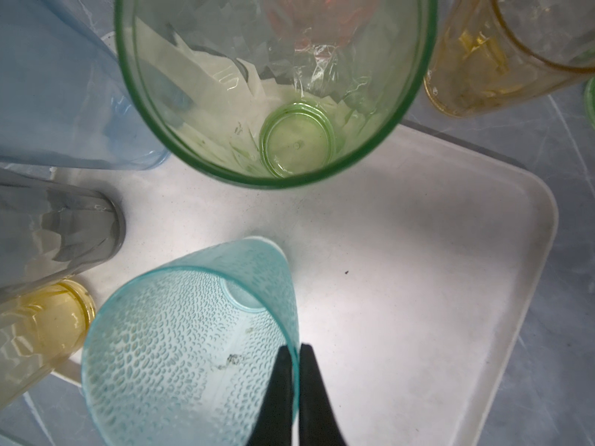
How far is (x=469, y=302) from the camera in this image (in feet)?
0.662

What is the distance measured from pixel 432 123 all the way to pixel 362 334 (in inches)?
6.63

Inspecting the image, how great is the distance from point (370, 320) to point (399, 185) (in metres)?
0.104

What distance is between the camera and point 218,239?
20.8 centimetres

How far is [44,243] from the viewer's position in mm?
142

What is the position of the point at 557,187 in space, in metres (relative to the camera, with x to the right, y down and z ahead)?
(0.203, -0.026, 0.199)

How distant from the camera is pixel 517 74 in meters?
0.121

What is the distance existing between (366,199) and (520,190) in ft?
0.381

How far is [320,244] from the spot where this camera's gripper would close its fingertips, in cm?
11.5

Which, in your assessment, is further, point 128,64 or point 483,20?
point 483,20

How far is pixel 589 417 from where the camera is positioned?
20.6 centimetres

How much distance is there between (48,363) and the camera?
185mm

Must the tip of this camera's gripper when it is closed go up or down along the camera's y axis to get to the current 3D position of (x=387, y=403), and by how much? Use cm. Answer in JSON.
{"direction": "down", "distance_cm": 8.9}

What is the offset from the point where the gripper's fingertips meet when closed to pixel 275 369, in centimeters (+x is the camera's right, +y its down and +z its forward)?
(-0.4, -0.5, -1.6)

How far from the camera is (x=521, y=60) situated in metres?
0.113

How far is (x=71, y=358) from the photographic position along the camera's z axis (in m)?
0.217

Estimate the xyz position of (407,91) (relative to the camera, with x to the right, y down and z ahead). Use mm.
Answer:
(28, -31, 63)

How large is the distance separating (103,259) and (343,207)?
0.644ft

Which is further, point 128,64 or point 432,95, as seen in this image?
point 432,95

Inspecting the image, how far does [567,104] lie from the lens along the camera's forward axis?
0.641ft

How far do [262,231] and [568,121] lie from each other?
252 mm

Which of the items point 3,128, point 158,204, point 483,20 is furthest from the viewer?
point 158,204

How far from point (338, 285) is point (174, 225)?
5.66 inches

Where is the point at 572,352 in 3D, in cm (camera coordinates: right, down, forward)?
(21.7, 9.6, 20.4)

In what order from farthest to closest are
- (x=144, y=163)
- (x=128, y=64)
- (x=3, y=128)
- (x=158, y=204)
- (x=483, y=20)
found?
(x=158, y=204) > (x=144, y=163) > (x=483, y=20) > (x=3, y=128) > (x=128, y=64)

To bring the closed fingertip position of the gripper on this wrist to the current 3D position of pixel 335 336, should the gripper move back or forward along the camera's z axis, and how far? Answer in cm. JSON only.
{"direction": "forward", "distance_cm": 11.2}

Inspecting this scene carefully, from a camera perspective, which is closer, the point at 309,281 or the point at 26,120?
the point at 26,120
